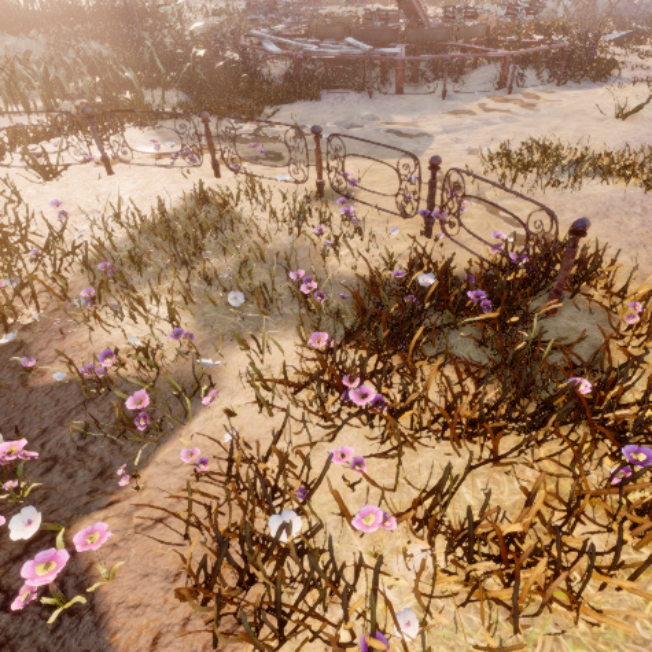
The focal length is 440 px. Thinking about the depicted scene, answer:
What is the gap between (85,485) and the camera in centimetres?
328

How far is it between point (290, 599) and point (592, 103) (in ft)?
42.5

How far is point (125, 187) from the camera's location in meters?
7.71

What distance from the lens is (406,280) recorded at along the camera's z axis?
189 inches

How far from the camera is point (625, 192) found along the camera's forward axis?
6.38 meters

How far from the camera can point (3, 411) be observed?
4.24 m

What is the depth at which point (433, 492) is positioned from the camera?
2.34 meters

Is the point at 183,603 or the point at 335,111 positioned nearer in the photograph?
the point at 183,603

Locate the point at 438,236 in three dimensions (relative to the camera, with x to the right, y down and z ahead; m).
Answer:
(1.34, -1.03, 5.15)

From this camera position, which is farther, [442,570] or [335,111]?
[335,111]

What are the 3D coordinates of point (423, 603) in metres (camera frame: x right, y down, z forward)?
(0.46, 1.31, 1.95)

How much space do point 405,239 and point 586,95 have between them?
10458mm

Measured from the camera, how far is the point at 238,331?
4.65 m

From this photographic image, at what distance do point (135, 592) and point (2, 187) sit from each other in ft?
26.1

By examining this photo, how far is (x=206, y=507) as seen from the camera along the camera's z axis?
8.96ft

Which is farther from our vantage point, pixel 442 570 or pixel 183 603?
pixel 183 603

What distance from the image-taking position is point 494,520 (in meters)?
2.24

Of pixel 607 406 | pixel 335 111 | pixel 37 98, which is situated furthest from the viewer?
pixel 37 98

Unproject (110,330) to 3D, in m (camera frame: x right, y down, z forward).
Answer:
(-2.32, 0.07, 5.01)

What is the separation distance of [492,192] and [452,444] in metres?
5.12

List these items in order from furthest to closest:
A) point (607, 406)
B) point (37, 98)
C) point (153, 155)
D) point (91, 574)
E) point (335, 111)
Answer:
point (37, 98), point (335, 111), point (153, 155), point (607, 406), point (91, 574)

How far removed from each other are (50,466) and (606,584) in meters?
3.77

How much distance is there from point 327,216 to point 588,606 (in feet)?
16.7
